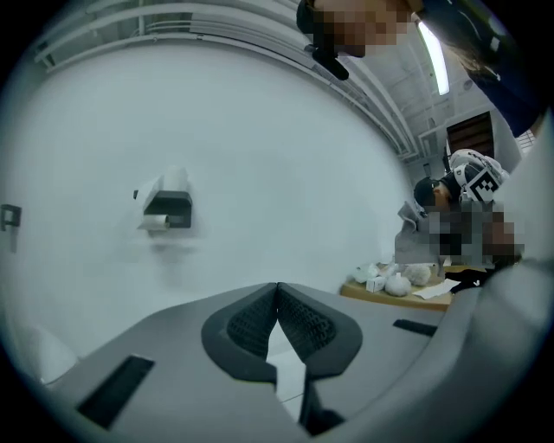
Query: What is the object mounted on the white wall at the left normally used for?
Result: It looks like a toilet paper holder, which is normally used to keep a roll of paper within reach.
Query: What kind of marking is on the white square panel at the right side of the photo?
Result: It has a black and white blocky square pattern, like a printed visual marker.
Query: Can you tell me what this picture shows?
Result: A wide-angle view shows a gripper with dark fingers in front of a white wall with a paper holder on it, with people and a wooden surface holding white items on the right.
Query: Identify the one closer to the camera: the surface at x=174, y=204 or the surface at x=353, y=284.
Result: The surface at x=174, y=204
Query: How far does the camera sit from the surface at x=320, y=281? Answer in cm.
Result: 63.0 cm
Query: What's the distance to the surface at x=331, y=170 from the camera position? Answer in cm.
Result: 78.6 cm
Query: Quick one: depth of the paper holder at x=169, y=207? Answer in cm.
Result: 36.1 cm
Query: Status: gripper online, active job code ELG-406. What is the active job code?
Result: The active job code is ELG-406.
